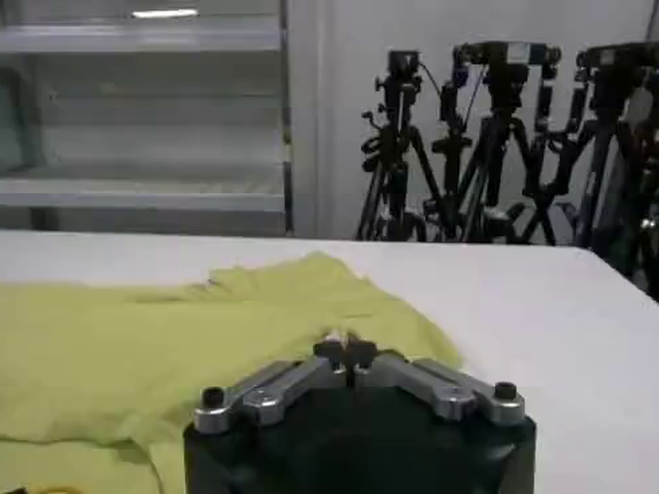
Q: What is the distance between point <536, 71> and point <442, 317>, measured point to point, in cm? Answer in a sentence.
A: The Euclidean distance from point <536, 71> to point <442, 317> measures 126.8 cm.
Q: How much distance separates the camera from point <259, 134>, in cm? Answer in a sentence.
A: Point <259, 134> sits 139.3 cm from the camera.
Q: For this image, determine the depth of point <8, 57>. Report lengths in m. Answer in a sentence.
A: The distance between the lens and point <8, 57> is 1.351 m.
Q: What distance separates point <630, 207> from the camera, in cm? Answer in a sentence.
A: Seen from the camera, point <630, 207> lies at a depth of 107.2 cm.
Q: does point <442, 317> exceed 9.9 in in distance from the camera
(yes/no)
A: yes
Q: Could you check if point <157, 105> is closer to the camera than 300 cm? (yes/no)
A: yes
